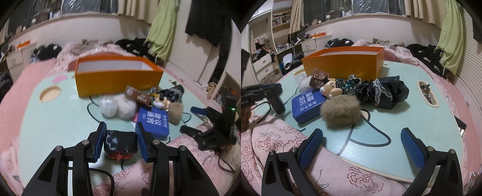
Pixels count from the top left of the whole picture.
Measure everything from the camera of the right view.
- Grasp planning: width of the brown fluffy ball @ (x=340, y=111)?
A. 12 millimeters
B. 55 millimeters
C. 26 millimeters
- B
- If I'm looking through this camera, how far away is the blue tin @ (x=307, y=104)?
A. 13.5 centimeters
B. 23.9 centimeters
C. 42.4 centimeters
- A
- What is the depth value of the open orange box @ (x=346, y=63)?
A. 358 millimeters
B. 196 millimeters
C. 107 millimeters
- B
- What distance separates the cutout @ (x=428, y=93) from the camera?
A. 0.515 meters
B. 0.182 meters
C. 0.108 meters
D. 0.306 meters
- B
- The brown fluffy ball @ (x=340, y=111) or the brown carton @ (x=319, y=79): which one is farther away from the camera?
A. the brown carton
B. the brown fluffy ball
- A
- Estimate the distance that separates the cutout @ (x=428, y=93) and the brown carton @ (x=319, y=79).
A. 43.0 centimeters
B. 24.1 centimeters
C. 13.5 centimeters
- B
